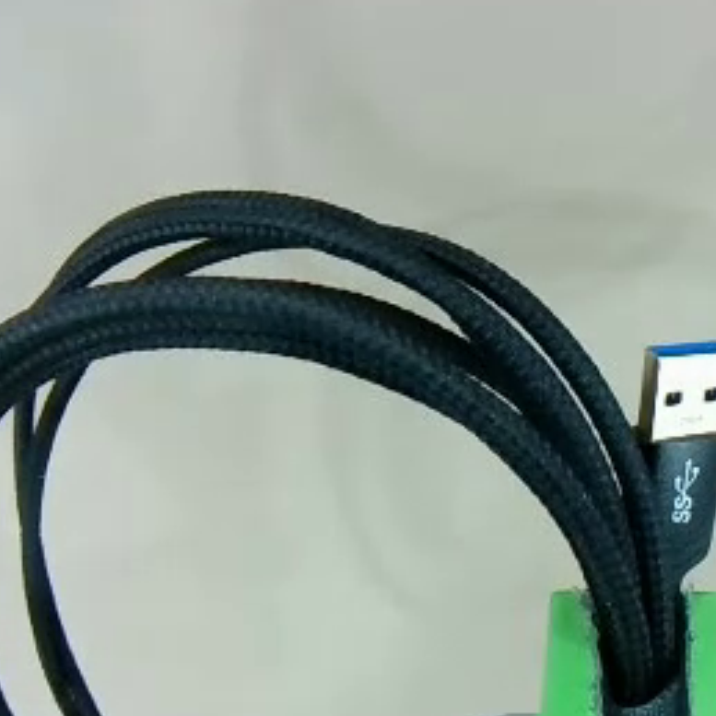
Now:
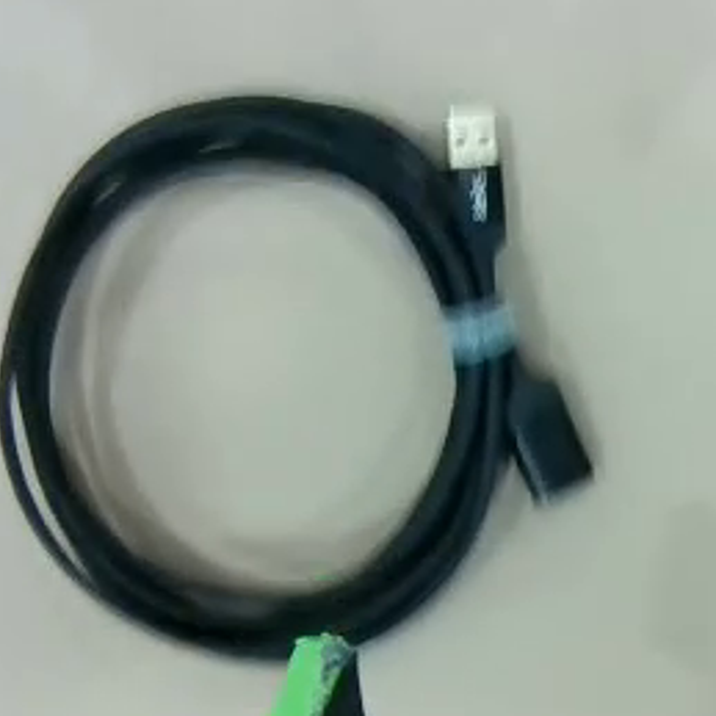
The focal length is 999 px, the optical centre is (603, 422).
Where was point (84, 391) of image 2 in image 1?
out of view
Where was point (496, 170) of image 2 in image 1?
out of view
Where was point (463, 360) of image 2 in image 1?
out of view
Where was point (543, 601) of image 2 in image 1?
out of view
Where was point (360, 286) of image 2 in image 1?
out of view
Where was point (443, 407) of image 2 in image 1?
out of view
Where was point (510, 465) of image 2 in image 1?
out of view
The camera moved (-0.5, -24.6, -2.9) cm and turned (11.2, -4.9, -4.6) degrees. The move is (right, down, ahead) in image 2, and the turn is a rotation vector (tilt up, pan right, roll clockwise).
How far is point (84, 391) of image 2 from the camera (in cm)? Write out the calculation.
In image 1: out of view, so can't triangulate
Depth ≈ 25.8 cm
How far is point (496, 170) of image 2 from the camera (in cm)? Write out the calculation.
In image 1: out of view, so can't triangulate
Depth ≈ 23.9 cm
